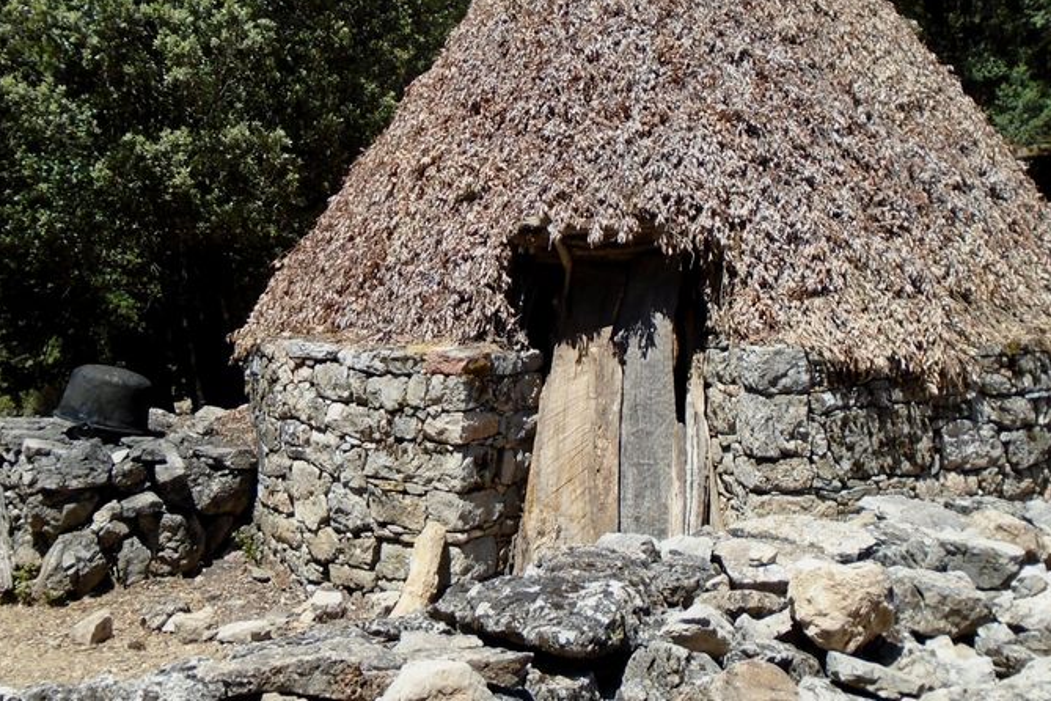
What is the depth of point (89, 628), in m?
6.031
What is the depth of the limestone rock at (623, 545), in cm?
478.9
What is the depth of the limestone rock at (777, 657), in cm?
374.0
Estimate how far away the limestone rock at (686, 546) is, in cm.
477.3
